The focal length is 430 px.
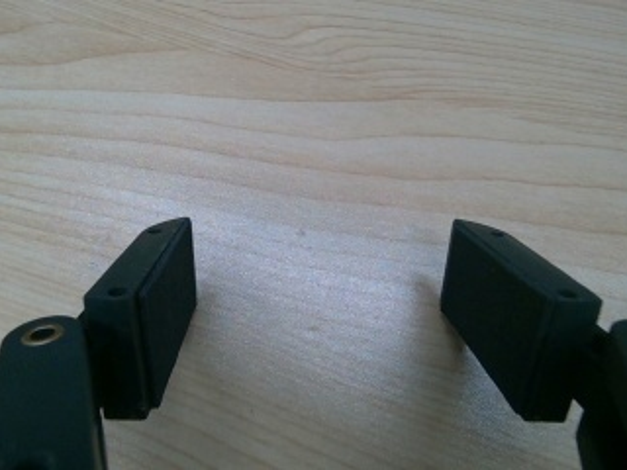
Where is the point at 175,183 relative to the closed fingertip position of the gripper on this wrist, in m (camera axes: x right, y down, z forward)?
(-0.041, -0.021, 0.007)

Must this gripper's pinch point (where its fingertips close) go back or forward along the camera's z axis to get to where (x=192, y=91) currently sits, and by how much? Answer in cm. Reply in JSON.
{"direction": "forward", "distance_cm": 2.5}

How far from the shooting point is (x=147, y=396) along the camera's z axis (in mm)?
66

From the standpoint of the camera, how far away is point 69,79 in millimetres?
138

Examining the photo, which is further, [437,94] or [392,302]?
[437,94]

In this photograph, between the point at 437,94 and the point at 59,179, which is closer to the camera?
the point at 59,179

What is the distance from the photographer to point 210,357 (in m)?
0.097

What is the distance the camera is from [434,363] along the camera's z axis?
10.0 cm

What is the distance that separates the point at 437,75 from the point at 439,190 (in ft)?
0.160

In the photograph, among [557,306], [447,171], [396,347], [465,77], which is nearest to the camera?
[557,306]

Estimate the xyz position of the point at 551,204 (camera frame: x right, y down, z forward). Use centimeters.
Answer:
(6.7, -0.9, 12.5)

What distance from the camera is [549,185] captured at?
12.8 cm

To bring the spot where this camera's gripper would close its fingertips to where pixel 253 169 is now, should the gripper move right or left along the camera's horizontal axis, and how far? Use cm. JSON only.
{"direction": "left", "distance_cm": 1.9}

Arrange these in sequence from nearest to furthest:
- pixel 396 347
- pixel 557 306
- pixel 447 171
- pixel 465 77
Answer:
pixel 557 306 < pixel 396 347 < pixel 447 171 < pixel 465 77

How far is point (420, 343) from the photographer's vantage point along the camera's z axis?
0.102 metres

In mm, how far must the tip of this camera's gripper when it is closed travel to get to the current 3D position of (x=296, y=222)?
12

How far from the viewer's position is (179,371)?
0.312 ft

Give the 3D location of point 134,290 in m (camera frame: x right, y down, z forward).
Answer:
(-0.027, 0.008, 0.062)

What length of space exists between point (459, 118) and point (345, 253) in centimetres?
6.3

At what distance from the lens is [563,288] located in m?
0.067

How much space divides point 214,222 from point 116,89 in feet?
0.208

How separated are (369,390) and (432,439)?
0.052 feet

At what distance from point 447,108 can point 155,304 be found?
0.113 m

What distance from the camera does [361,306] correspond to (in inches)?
4.15

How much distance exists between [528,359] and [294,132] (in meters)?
0.090

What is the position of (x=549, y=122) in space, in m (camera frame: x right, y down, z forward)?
(0.075, -0.036, 0.141)

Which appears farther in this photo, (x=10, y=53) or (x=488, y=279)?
(x=10, y=53)
